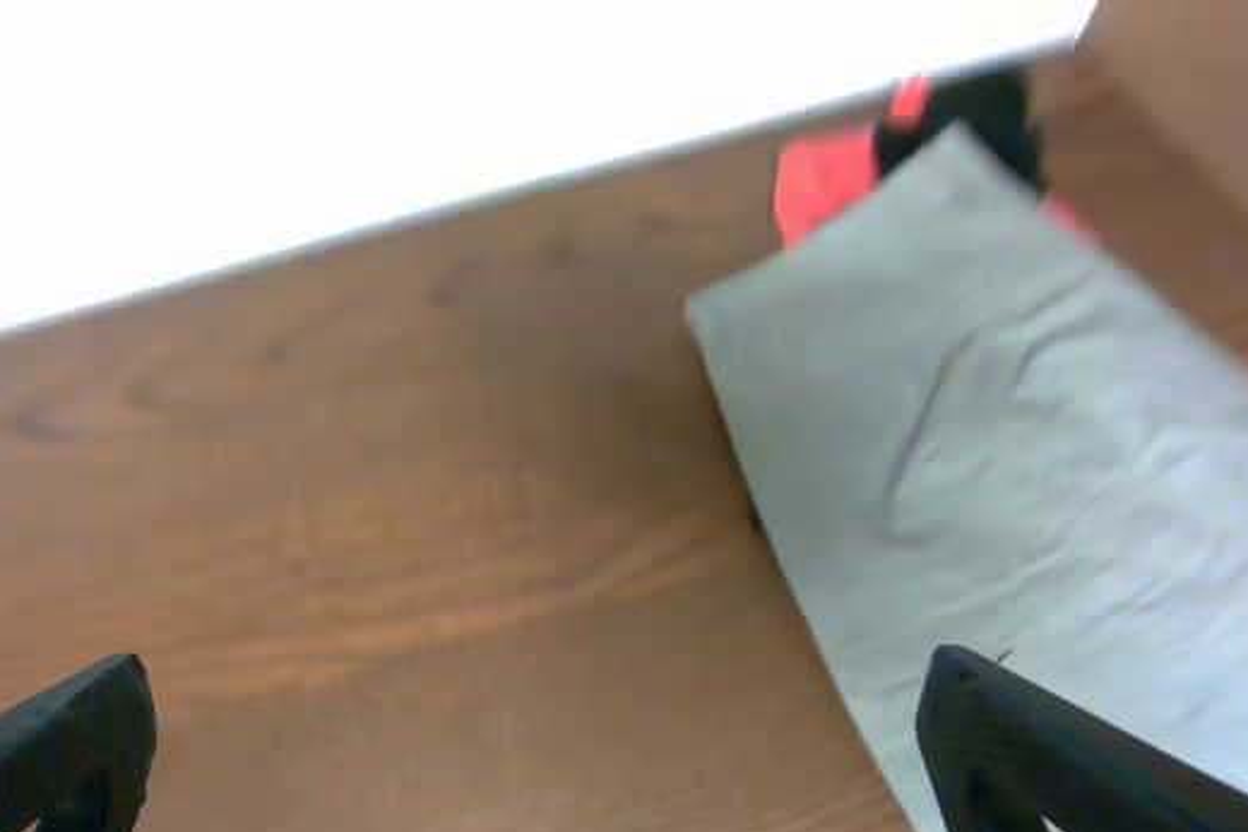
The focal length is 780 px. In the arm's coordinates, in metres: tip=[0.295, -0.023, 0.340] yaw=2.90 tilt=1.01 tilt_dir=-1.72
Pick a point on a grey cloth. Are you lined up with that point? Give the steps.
Grey cloth: at (1025, 460)
Going straight down, the gripper lands: below the picture
Offset right in the picture: about 0.218 m
Offset up in the picture: about 0.189 m
Picture right, in the arm's axes = (cos(yaw), sin(yaw)) = (cos(2.90), sin(2.90)) = (-0.971, 0.239)
Picture up, in the arm's axes = (-sin(yaw), cos(yaw)) = (-0.239, -0.971)
Move = offset right * picture right + offset up * picture up = 0.218 * (-0.971, 0.239) + 0.189 * (-0.239, -0.971) = (-0.257, -0.131) m
Target = tip + move = (0.295, -0.023) + (-0.257, -0.131) = (0.038, -0.154) m
Distance to move = sqrt((-0.257)^2 + (-0.131)^2) = 0.288 m
Lined up (within 0.02 m)? 0.288 >= 0.02, so no
